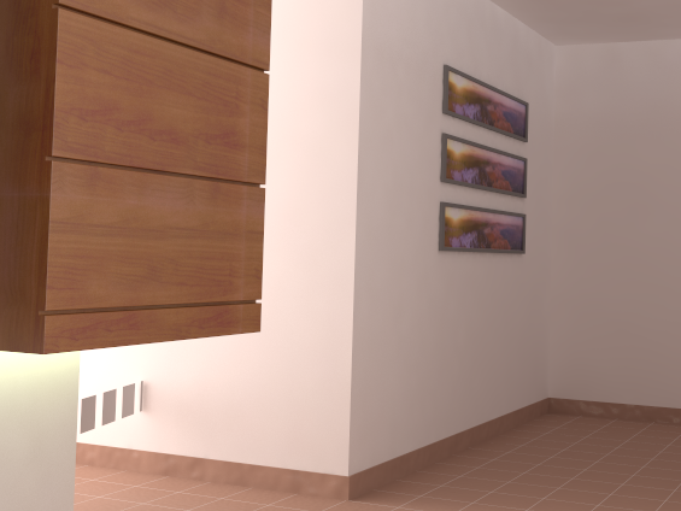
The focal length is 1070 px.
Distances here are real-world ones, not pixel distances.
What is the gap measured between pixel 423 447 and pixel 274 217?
1409 mm

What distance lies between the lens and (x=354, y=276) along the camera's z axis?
179 inches

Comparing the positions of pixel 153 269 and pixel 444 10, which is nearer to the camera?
pixel 153 269

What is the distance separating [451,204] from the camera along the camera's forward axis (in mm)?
5491

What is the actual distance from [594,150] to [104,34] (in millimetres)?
5104

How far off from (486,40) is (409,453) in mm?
2365

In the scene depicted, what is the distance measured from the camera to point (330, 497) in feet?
15.0

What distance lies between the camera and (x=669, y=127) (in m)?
6.86

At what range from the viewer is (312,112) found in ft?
15.3

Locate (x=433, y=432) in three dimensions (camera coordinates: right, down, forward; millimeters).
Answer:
(467, 884, 5392)

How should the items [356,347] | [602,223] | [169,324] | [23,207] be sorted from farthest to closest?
[602,223]
[356,347]
[169,324]
[23,207]

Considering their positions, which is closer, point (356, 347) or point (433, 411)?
point (356, 347)

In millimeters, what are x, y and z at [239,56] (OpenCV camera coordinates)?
(-287, -566, 3028)

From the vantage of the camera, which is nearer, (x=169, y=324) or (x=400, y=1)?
(x=169, y=324)

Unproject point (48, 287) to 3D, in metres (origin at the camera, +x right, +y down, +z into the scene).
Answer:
(-0.64, 0.07, 2.39)

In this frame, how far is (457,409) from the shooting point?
18.7 ft

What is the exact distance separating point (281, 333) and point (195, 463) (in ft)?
2.41

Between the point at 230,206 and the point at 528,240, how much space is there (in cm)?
402

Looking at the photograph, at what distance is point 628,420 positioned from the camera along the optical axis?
273 inches

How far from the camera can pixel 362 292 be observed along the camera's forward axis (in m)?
4.62

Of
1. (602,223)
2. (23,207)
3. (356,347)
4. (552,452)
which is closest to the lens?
(23,207)

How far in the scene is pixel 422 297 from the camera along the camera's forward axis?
5223 mm

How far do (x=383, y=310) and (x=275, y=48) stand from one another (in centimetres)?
127
